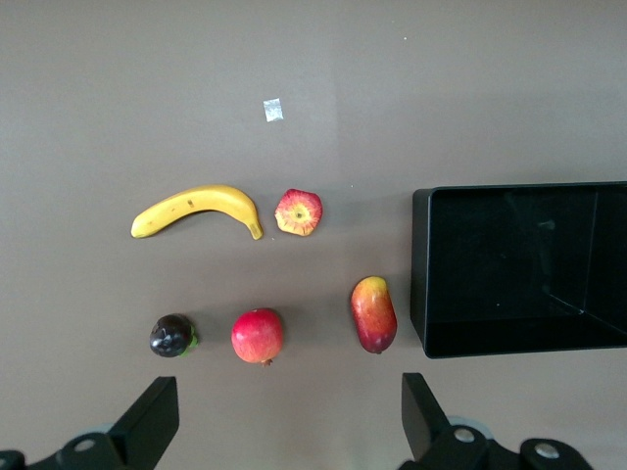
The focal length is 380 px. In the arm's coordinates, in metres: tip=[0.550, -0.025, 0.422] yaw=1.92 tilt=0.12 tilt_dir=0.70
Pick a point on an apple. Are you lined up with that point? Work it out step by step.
Apple: pixel (299, 211)
Spot straight below the gripper: (297, 231)
Error right in the image ≈ 0.003 m
Error up in the image ≈ 0.028 m
Image right, in the arm's axes = (cos(yaw), sin(yaw)) = (cos(1.92), sin(1.92)) = (-0.342, 0.940)
Image up, in the arm's axes = (-sin(yaw), cos(yaw)) = (-0.940, -0.342)
Move = error right × image right + error up × image up = 0.003 × (-0.342, 0.940) + 0.028 × (-0.940, -0.342) = (-0.027, -0.007) m
Goal = tip + move = (0.550, -0.025) + (-0.027, -0.007) = (0.523, -0.032) m
Distance to move = √((-0.027)² + (-0.007)²) = 0.028 m
Lined up (within 0.02 m)? 0.028 ≥ 0.02, so no
